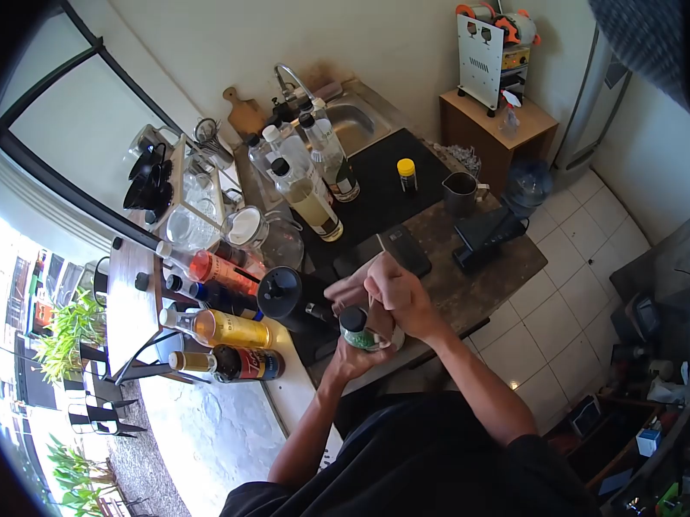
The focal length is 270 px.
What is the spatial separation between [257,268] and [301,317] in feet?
0.735

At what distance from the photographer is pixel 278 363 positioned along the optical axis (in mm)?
550

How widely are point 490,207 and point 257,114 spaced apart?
0.884 meters

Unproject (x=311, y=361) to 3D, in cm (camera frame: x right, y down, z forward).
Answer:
(-8.0, 23.2, 56.5)

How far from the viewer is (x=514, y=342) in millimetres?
1092

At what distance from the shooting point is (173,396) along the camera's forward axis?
5.329 ft

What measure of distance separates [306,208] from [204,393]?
70.30 inches

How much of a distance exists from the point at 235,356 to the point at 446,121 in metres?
1.428

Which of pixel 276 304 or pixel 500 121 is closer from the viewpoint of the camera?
pixel 276 304

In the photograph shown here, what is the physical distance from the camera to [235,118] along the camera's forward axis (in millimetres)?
854

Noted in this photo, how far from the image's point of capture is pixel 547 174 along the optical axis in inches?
36.86

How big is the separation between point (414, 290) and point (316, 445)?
29.8 centimetres

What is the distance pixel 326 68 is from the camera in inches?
32.85

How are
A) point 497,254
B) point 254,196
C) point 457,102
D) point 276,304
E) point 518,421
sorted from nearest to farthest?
point 518,421 < point 276,304 < point 497,254 < point 254,196 < point 457,102

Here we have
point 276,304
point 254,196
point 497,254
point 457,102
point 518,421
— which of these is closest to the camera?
point 518,421

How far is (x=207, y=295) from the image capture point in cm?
50.2

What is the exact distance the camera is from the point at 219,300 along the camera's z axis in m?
0.510

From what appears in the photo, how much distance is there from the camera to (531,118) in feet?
2.806

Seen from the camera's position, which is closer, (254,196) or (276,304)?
(276,304)

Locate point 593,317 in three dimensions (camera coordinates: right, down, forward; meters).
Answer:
(1.318, 0.316, 0.918)

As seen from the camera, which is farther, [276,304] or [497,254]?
[497,254]

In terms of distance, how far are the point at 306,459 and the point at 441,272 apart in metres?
0.468

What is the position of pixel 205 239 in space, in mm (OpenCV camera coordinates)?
(-346, -46, 588)
